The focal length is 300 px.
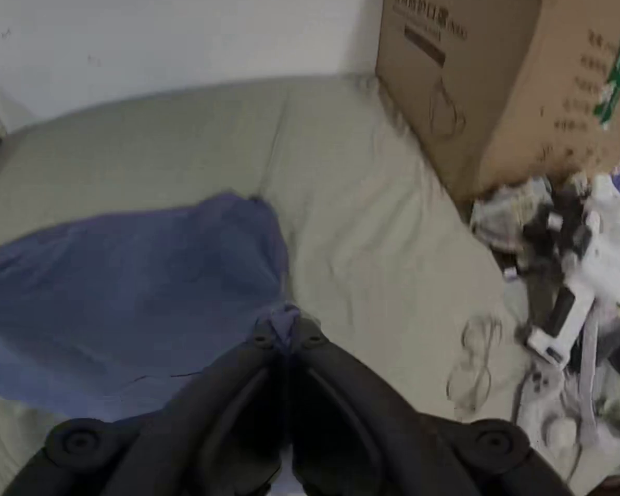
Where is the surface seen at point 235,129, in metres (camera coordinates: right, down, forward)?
(-0.177, -0.278, 0.643)

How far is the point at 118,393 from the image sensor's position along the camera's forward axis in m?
0.280

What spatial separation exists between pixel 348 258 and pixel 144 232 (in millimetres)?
353

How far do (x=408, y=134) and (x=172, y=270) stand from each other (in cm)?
58.5

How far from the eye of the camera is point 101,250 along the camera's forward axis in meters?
0.443

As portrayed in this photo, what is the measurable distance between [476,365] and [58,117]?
4.473 feet

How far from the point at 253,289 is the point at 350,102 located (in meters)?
0.572

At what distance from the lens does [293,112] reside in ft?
2.253

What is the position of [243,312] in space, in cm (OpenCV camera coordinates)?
(-9.0, 9.0, 39.6)

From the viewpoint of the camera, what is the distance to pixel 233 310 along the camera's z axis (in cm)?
39.8

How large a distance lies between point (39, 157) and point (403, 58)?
108.7 centimetres

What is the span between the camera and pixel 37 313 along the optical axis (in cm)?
36.2

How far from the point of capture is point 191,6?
584mm

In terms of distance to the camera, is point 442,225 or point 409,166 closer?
point 442,225

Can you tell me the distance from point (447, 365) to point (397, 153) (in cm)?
43.4

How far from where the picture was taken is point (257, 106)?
0.703m

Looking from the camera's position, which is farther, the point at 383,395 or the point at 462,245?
the point at 462,245

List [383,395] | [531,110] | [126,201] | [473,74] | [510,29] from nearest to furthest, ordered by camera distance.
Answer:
[383,395] < [510,29] < [531,110] < [473,74] < [126,201]

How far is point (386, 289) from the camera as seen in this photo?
428mm

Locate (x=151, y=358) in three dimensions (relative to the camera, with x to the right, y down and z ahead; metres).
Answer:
(-0.196, 0.149, 0.329)

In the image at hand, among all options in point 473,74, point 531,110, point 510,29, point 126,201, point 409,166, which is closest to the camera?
point 510,29

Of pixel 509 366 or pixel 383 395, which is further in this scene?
pixel 509 366

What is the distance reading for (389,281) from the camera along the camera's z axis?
1.423ft
